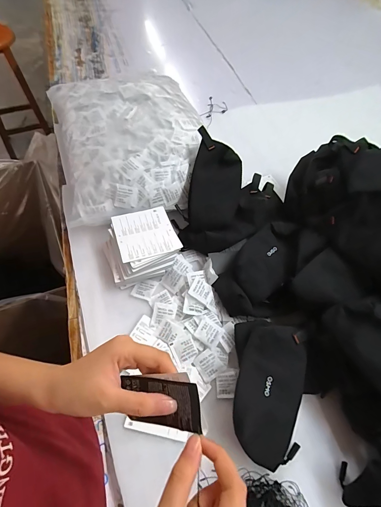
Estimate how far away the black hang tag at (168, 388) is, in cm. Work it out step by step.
Opposite edges: (121, 387), (197, 388)
Physical size: about 6.7 cm
Size in the image = sqrt((197 - 121)^2 + (388 - 387)^2) = 76 px
Focal length: about 280 px
Depth = focal length * physical size / size in the image = 280 * 6.7 / 76 = 24.7 cm
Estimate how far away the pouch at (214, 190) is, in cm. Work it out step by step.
Opposite edges: (226, 144), (205, 254)
Physical size: about 22.5 cm
Size in the image = sqrt((226 - 205)^2 + (254 - 144)^2) = 112 px
Depth = focal length * physical size / size in the image = 280 * 22.5 / 112 = 56.2 cm
